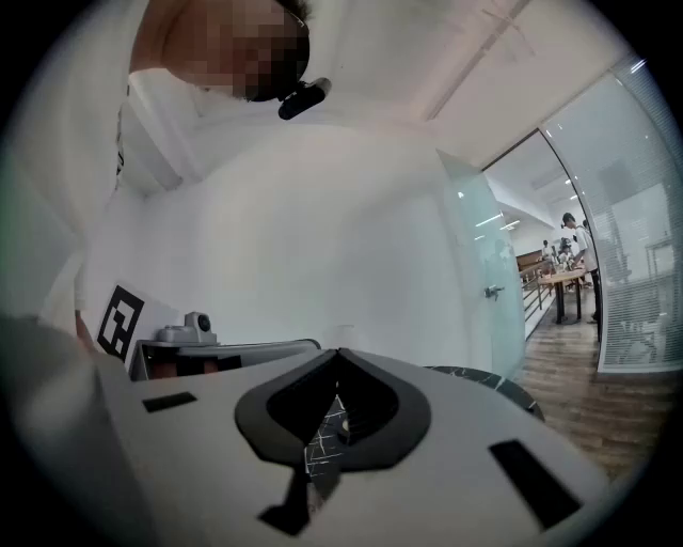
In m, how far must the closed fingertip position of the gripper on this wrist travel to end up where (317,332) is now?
0.74

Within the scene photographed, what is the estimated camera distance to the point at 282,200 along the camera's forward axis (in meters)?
0.86

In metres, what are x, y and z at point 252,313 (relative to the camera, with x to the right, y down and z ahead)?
(-0.454, 0.213, 0.734)

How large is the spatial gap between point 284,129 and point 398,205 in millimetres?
1029

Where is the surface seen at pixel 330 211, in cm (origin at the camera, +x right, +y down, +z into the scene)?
(-7.4, -35.4, 91.4)

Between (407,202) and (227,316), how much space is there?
4.366 feet

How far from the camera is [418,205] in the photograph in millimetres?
1095

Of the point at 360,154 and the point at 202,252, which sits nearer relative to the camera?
the point at 202,252

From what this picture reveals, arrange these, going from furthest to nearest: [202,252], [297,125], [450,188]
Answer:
[450,188]
[297,125]
[202,252]

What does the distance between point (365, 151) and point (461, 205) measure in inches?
38.46

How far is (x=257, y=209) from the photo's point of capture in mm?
818

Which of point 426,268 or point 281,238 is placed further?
point 426,268

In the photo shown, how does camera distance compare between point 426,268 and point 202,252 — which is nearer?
point 202,252

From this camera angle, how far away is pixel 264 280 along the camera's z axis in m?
0.77

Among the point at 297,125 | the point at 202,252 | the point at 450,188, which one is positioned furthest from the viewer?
the point at 450,188

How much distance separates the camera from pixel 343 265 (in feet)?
2.88

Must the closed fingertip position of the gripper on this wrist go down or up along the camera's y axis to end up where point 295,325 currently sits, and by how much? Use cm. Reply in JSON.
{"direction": "down", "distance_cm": 22.0}

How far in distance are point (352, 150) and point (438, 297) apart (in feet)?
4.03

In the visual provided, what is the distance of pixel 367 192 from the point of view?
3.273 ft

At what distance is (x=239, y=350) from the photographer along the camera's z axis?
0.301 feet

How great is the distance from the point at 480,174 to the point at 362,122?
59.80 inches

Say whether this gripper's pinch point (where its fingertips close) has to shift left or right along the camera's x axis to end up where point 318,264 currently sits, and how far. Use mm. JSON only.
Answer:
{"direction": "left", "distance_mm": 122}

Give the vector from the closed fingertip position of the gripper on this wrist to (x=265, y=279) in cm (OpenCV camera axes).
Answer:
(-38.9, -1.1, 66.8)

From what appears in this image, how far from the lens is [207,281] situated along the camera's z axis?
70.3cm

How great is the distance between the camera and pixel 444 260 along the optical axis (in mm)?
1071

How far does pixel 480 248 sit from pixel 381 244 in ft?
3.38

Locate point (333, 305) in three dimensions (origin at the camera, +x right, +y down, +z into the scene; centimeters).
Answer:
(-4.9, 17.8, 83.0)
